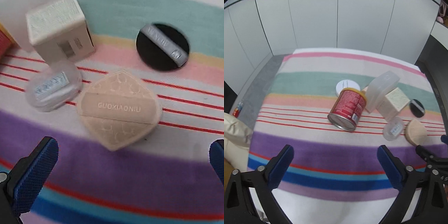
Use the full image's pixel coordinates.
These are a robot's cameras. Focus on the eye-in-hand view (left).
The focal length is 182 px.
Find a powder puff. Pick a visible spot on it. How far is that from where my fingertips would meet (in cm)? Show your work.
Where the fingertips would meet: at (134, 137), depth ≈ 12.9 cm
Powder puff: at (119, 110), depth ≈ 14.4 cm
Forward = object depth − fingertip depth = 14.4 − 12.9 = 1.5 cm
Right of the fingertips ≈ -1.2 cm
Down from the fingertips ≈ -1.8 cm
Distance = √(forward² + right² + down²) = √(1.5² + (-1.2)² + (-1.8)²) = 2.6 cm
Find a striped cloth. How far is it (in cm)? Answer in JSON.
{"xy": [132, 176], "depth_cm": 14.0}
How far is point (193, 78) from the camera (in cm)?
17.2
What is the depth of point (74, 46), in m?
0.16
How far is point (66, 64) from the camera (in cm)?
16.2
